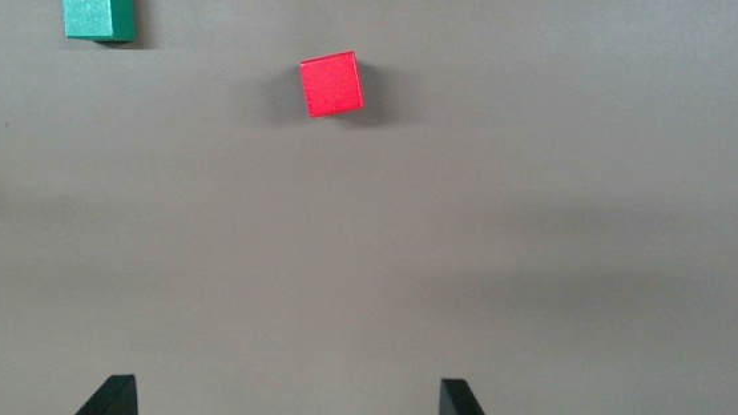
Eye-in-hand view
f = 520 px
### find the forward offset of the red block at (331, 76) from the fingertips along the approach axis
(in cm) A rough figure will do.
Around 31 centimeters.

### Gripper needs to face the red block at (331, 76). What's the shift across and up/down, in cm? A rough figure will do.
Right 2 centimeters; up 14 centimeters.

